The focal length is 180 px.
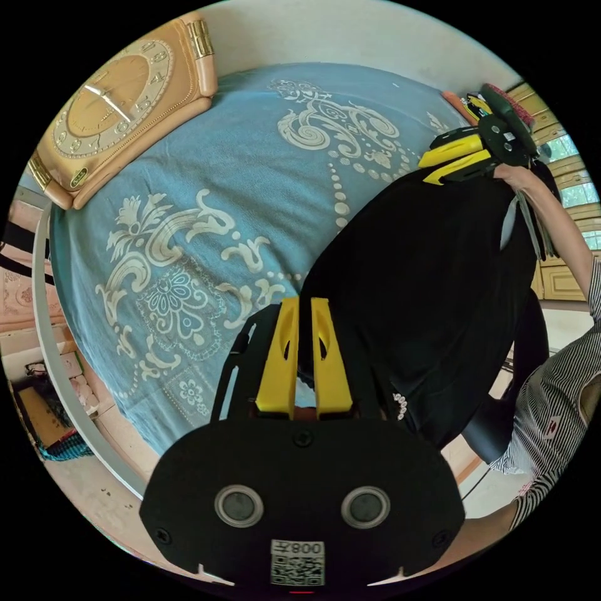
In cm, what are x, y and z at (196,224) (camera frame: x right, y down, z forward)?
(-11.6, -8.9, 16.0)

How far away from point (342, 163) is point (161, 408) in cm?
38.7

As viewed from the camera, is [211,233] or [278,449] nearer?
[278,449]

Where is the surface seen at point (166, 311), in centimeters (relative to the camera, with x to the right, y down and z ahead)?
(-14.9, 0.6, 15.8)

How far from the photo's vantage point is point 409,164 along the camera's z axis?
194 mm

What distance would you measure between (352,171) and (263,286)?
18.3 cm

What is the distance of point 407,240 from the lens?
0.18 m

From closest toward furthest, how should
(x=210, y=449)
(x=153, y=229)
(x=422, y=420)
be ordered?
(x=210, y=449) < (x=153, y=229) < (x=422, y=420)

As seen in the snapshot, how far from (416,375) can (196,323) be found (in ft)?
0.87

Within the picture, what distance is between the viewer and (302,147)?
17.2 cm

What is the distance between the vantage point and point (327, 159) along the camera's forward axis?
0.582 ft

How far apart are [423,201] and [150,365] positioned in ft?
1.33

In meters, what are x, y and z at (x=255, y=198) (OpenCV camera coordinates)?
(-0.052, -0.117, 0.168)

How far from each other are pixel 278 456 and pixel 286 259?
0.16 metres

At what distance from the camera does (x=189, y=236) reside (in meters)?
0.16

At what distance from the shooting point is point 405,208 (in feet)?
0.59

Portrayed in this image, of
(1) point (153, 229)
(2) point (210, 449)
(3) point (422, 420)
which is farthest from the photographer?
(3) point (422, 420)

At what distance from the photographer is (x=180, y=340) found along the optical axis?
0.16m

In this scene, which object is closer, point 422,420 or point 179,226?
point 179,226

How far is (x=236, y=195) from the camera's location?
0.17m

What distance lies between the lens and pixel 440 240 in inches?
7.33

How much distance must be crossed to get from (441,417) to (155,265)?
448 millimetres
